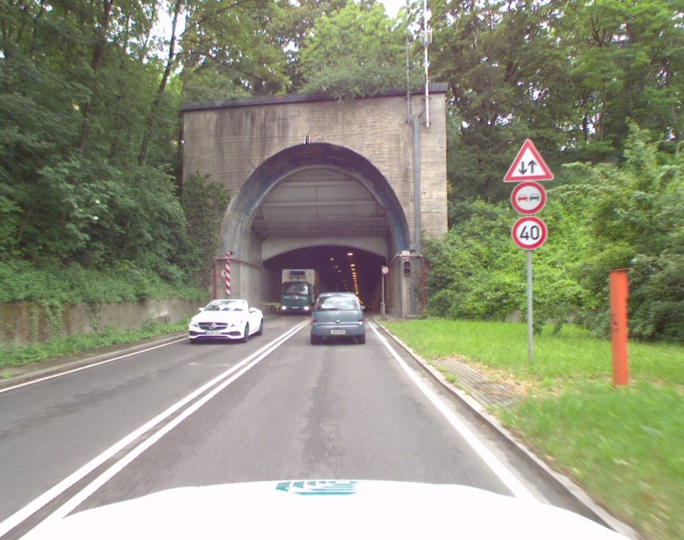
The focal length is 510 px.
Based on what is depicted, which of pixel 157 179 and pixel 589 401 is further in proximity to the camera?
pixel 157 179

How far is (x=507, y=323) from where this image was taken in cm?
2103

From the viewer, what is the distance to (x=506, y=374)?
349 inches

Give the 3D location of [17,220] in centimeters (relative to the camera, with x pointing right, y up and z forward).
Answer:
(-977, 149, 1462)

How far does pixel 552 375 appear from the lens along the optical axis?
8483 millimetres

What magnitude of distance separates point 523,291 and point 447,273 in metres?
4.81

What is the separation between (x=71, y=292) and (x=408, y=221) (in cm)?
1876

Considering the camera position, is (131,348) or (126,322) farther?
(126,322)

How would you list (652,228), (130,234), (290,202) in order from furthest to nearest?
(290,202), (130,234), (652,228)

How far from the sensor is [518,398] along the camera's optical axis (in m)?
6.20

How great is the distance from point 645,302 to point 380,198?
2011 centimetres

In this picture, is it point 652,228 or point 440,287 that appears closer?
point 652,228

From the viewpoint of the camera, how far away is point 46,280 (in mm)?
14105

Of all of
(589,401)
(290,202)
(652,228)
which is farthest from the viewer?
(290,202)

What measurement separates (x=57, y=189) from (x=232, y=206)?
52.4ft

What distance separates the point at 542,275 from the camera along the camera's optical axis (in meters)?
23.1

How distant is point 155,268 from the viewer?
2599 cm

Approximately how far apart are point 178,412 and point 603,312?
11.7 meters

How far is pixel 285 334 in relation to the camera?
19286mm

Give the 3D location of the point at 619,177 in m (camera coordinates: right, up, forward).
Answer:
(7.81, 2.56, 14.99)

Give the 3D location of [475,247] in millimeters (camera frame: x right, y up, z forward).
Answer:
(6979, 1171, 27355)

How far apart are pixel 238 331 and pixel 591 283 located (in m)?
10.6

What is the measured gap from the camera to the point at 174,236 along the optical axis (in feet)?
92.8
